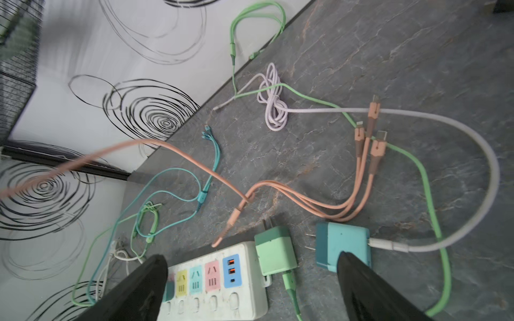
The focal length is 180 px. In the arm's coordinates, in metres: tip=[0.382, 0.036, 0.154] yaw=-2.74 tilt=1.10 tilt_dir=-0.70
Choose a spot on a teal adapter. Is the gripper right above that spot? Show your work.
Teal adapter: pixel (338, 237)
Spot straight below the gripper: (328, 256)
Offset right in the image ≈ 0.012 m
Offset up in the image ≈ 0.016 m
Image right, in the arm's axes = (cos(yaw), sin(yaw)) = (cos(-2.74), sin(-2.74)) = (-0.920, -0.391)
Image up, in the arm's axes = (-sin(yaw), cos(yaw)) = (0.391, -0.920)
Move = offset right · image right + offset up · image up = 0.012 · (-0.920, -0.391) + 0.016 · (0.391, -0.920) = (-0.005, -0.019) m
Target = tip + move = (0.382, 0.036) + (-0.005, -0.019) = (0.377, 0.017) m
Length of the move = √((-0.005)² + (-0.019)²) = 0.01965 m
Lined up (within 0.02 m)? 0.01965 < 0.02, so yes
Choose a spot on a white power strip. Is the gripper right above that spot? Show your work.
White power strip: pixel (216, 285)
Spot straight below the gripper: (328, 256)
Offset right in the image ≈ -0.161 m
Offset up in the image ≈ -0.035 m
Image right, in the arm's axes = (cos(yaw), sin(yaw)) = (cos(-2.74), sin(-2.74)) = (-0.920, -0.391)
Image up, in the arm's axes = (-sin(yaw), cos(yaw)) = (0.391, -0.920)
Move = offset right · image right + offset up · image up = -0.161 · (-0.920, -0.391) + (-0.035) · (0.391, -0.920) = (0.134, 0.095) m
Target = tip + move = (0.382, 0.036) + (0.134, 0.095) = (0.516, 0.131) m
Length of the move = √(0.134² + 0.095²) = 0.164 m
Lined up (within 0.02 m)? 0.164 ≥ 0.02, so no
